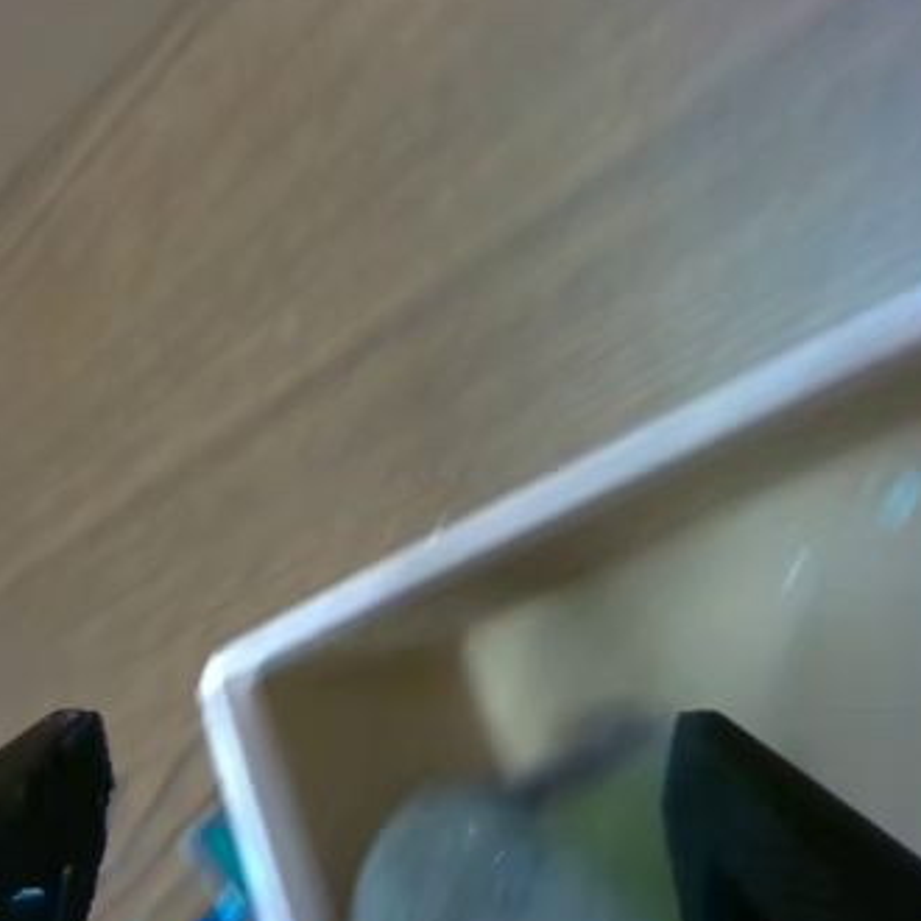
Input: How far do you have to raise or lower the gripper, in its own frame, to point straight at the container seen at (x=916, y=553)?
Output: 3.5 cm down
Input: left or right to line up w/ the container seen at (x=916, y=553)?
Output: right
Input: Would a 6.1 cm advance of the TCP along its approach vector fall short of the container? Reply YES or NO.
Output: YES
